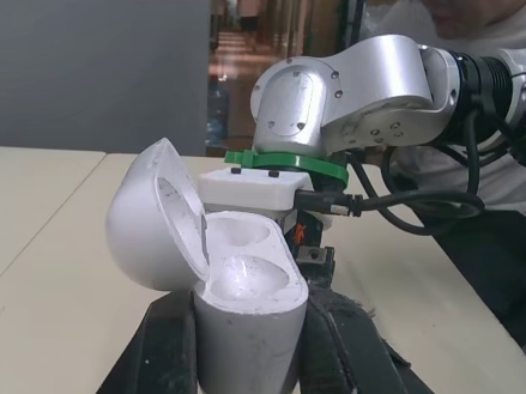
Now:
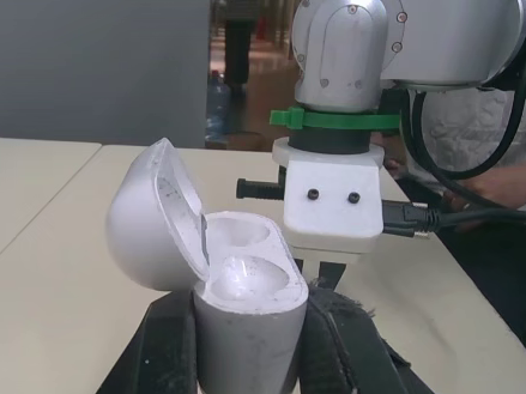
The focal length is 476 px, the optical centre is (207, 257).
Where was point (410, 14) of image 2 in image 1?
moved
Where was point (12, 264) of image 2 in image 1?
[21, 272]
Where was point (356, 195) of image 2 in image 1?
moved
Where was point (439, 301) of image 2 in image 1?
[437, 303]
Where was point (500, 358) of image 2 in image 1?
[497, 359]
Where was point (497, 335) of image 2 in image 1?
[495, 336]
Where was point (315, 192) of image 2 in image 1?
moved
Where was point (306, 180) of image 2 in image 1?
moved
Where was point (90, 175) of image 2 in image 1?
[94, 182]
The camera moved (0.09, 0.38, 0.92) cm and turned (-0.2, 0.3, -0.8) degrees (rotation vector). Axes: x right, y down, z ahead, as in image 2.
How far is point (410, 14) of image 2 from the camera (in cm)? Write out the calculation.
Match in image 1: it moved, so can't triangulate
Depth by eye: about 23.7 cm
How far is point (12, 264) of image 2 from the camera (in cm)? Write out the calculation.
Match in image 1: (21, 272)
Lens distortion: small
Corrected for the turn = (21, 272) rotated by (0.2, -0.3, 0.8) degrees = (18, 268)
Parallax in x = 18 - 12 = 6 px, too small to triangulate
Depth by eye: about 37.1 cm
